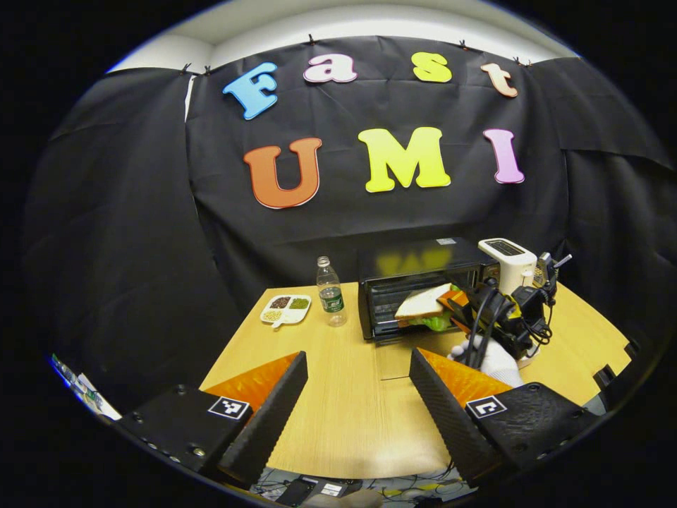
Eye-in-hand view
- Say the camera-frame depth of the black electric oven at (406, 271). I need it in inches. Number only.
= 17.9
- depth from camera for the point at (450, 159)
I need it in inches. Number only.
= 30.7
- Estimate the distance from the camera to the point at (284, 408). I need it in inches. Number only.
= 3.6
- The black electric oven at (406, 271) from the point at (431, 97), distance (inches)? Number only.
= 35.6
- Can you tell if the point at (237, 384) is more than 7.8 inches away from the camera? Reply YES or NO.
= NO
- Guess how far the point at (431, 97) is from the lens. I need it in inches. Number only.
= 27.4
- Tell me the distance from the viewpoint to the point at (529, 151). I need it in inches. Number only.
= 25.9
